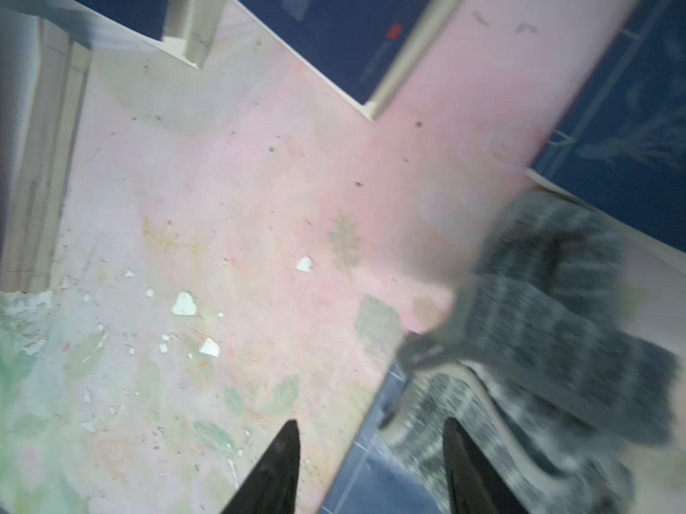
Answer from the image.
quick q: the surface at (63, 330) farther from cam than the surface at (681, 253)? Yes
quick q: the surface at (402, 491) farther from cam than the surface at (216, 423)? No
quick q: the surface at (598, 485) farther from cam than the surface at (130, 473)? No
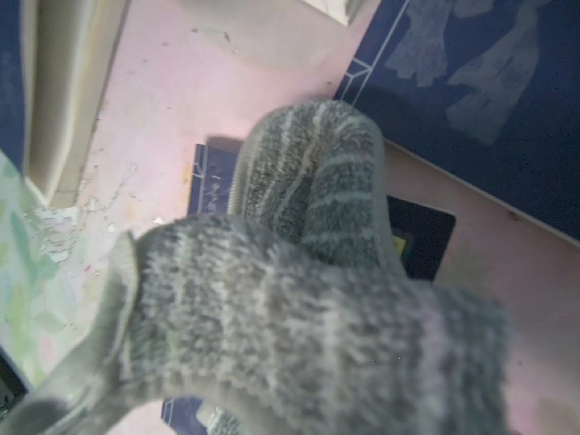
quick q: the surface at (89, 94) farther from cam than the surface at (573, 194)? Yes
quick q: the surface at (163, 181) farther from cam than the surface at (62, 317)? No
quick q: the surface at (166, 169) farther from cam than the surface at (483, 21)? Yes
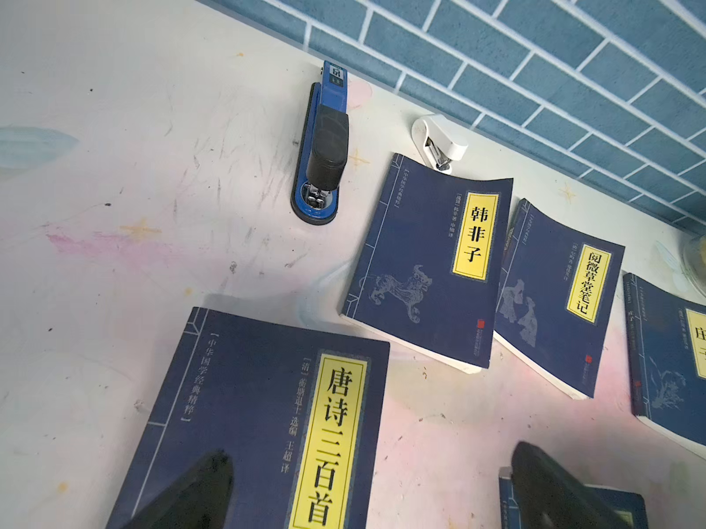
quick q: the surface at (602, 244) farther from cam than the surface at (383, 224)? Yes
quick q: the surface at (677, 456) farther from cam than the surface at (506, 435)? Yes
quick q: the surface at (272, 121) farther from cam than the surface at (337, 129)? Yes
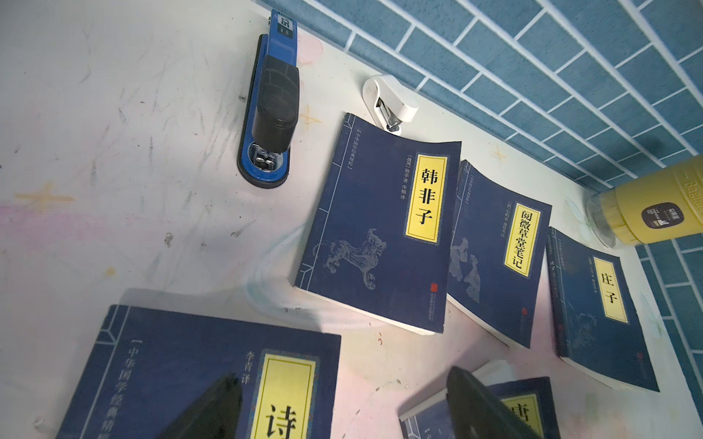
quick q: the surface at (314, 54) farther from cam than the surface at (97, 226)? Yes
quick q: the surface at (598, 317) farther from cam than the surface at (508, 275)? Yes
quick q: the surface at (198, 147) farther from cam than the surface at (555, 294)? No
